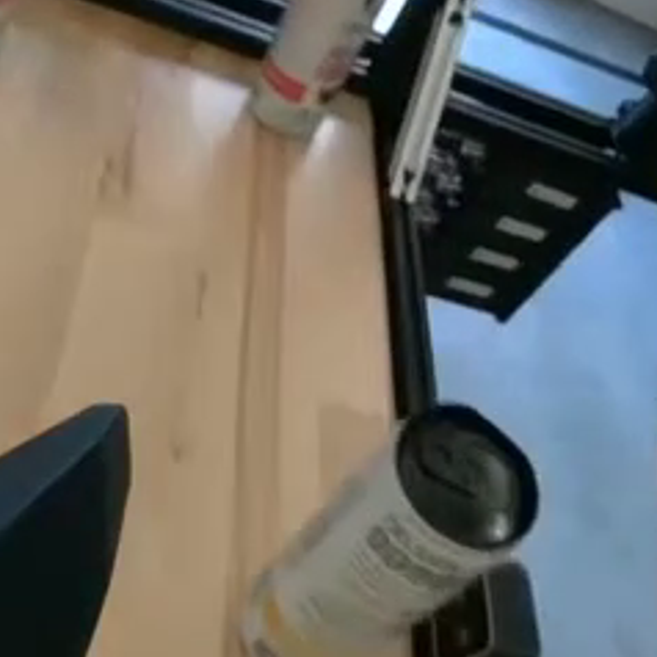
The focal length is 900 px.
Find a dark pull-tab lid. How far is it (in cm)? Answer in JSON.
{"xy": [470, 484], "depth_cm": 29.5}
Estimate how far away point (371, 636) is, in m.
0.332
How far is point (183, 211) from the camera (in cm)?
55.0
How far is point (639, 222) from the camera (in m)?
2.450
